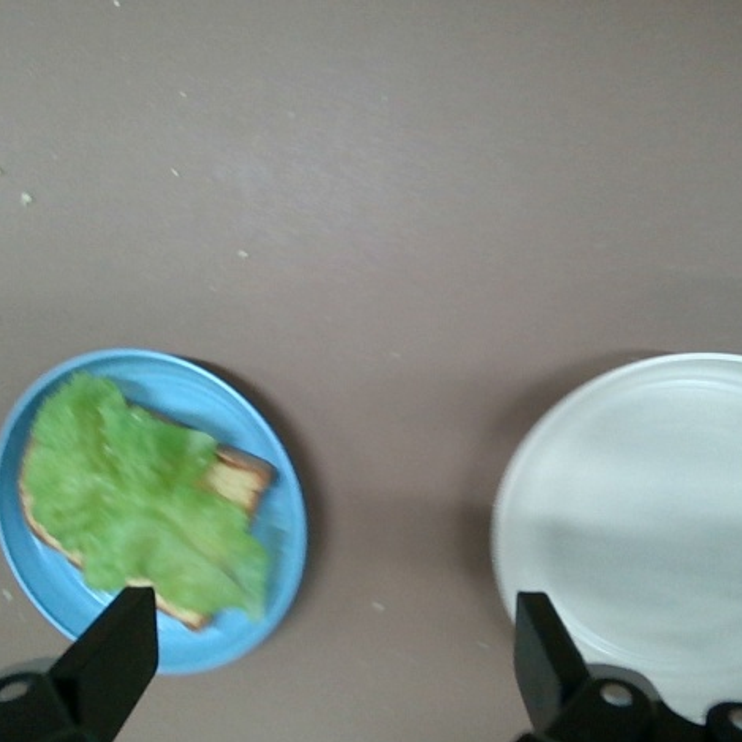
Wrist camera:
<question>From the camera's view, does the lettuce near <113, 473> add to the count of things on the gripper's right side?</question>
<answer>No.</answer>
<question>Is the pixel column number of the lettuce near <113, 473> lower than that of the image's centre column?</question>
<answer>Yes.</answer>
